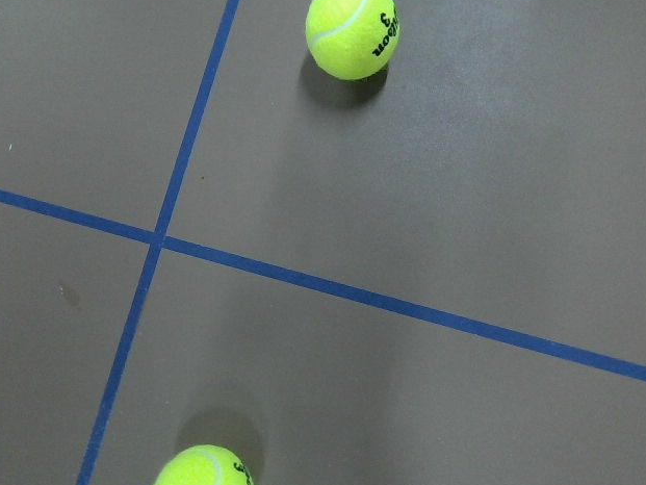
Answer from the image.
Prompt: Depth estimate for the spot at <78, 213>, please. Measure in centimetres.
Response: approx. 39.4cm

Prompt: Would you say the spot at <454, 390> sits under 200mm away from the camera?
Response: no

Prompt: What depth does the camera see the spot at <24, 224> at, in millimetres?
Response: approx. 398mm

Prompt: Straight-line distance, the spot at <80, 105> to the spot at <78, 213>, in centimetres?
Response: approx. 9.3cm

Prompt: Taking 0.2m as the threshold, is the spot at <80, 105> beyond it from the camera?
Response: yes

